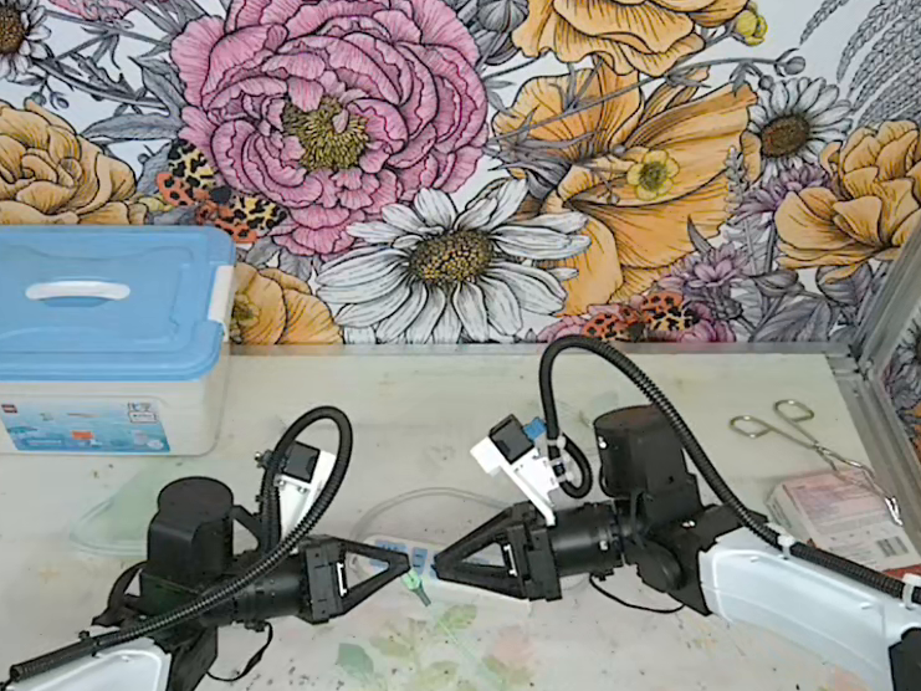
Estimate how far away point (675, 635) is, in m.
0.98
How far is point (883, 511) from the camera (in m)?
1.02
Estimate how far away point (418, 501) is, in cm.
108.8
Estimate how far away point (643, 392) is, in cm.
62.6
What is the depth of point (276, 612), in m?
0.76
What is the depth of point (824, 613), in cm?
57.2
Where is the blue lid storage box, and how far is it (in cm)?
(45, 373), 99.1 cm
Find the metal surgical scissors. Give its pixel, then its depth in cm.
(788, 413), 117.5 cm
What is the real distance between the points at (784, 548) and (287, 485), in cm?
38.1
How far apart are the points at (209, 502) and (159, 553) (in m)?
0.05
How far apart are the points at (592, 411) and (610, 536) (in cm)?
43.4
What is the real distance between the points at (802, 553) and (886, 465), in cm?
63.3
